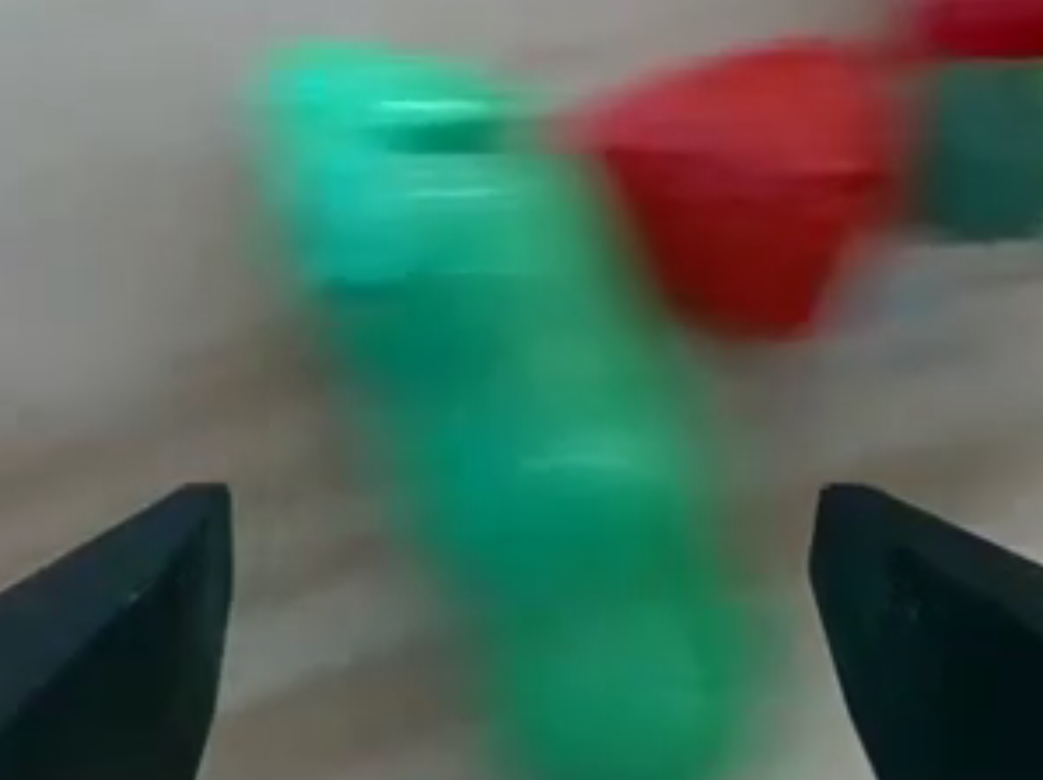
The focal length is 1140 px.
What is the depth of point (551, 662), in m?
0.111
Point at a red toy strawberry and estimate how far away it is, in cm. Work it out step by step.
Pixel: (743, 148)
Edge pixels: (645, 250), (894, 101)
Span in pixels = √((894 − 645)² + (250 − 101)²) = 290 px
True span ≈ 2.8 cm
Depth = focal length × true span ÷ span in pixels = 1140 × 2.8 ÷ 290 = 11.0 cm
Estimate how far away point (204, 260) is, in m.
0.126
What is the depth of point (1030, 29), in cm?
11.5
